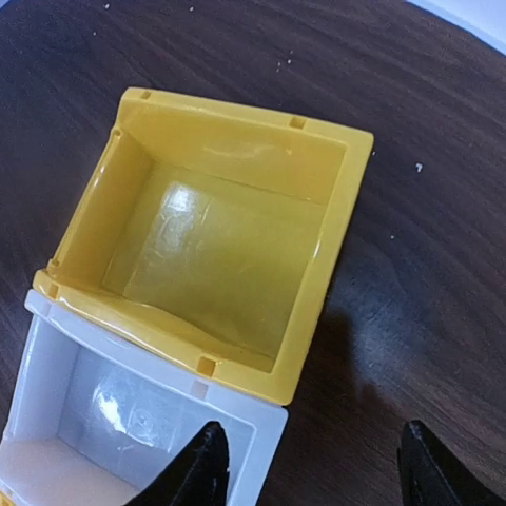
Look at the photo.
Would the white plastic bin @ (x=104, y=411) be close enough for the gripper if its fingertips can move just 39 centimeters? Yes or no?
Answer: Yes
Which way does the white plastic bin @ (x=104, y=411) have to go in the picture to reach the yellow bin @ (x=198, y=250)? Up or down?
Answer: Up
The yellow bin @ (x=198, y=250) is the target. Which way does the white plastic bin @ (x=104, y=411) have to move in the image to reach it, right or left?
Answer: Right
